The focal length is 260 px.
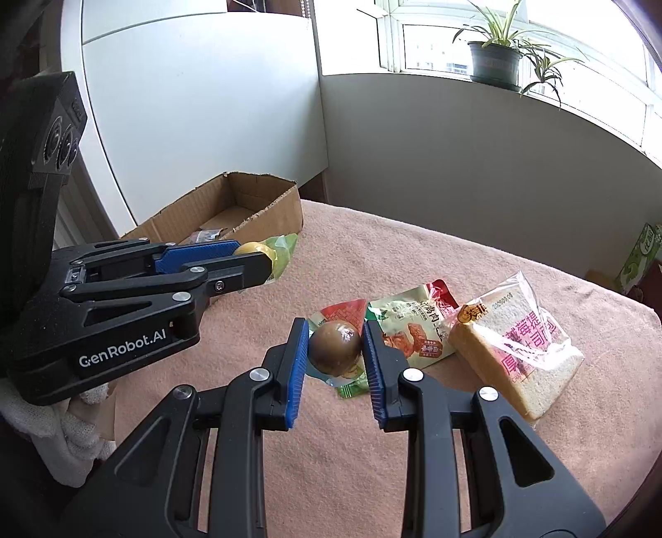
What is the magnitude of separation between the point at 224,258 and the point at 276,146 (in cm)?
55.0

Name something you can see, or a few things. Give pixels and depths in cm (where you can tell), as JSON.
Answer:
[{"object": "bagged white bread loaf", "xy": [521, 352], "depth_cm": 13.5}, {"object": "clear red-topped wrapper", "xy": [351, 312]}]

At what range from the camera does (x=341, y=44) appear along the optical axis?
24.56 inches

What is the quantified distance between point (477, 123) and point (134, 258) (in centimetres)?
70.0

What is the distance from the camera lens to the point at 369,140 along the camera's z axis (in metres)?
0.683

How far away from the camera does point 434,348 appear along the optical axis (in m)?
0.182

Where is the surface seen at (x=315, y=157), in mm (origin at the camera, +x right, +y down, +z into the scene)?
(-51, -318, 737)

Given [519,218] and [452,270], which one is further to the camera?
[519,218]

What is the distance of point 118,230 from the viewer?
29.8 centimetres

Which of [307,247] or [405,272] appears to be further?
[307,247]

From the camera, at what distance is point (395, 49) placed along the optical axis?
37.37 inches

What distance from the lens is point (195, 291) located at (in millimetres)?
90

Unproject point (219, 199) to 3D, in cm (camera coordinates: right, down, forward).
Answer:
(-17.9, -9.8, 36.9)

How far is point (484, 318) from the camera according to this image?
0.518 feet

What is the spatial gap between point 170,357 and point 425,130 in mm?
709

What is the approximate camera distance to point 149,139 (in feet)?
1.001

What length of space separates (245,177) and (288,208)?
0.119 metres

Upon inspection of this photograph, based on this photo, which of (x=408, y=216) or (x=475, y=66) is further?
(x=408, y=216)
